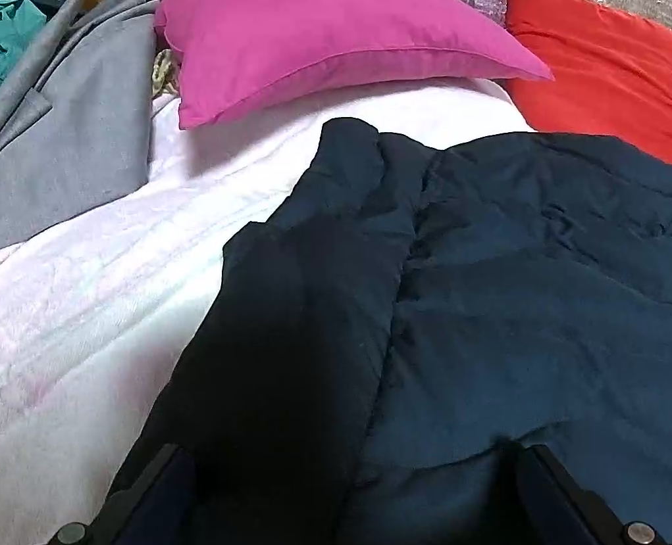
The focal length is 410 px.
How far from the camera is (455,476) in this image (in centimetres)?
9.7

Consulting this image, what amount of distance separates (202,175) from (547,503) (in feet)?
1.276

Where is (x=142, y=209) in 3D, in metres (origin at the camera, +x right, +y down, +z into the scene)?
(-0.175, -0.062, 0.337)

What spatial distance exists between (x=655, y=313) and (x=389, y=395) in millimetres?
134

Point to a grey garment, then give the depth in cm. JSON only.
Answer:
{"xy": [56, 127], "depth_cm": 33.9}

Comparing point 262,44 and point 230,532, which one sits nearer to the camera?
point 230,532

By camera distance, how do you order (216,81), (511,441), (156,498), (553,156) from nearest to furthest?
1. (156,498)
2. (511,441)
3. (553,156)
4. (216,81)

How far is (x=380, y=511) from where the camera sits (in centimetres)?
9.1

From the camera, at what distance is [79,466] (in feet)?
0.507

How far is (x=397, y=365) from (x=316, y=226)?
3.28 inches

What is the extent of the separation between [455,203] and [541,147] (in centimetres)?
8.7

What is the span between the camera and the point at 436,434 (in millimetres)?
114

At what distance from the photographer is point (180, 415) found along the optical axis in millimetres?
115

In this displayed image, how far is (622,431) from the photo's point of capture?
11.3 cm

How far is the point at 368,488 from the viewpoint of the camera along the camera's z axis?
9.7cm

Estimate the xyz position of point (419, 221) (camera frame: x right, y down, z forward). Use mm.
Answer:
(41, -26, 198)

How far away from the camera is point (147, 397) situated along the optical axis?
0.607ft

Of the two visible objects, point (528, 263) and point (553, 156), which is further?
point (553, 156)

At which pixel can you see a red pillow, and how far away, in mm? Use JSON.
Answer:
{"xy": [603, 61], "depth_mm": 524}

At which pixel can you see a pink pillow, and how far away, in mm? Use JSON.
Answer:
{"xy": [320, 36], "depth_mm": 293}

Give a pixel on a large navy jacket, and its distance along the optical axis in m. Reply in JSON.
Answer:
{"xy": [550, 312], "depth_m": 0.147}
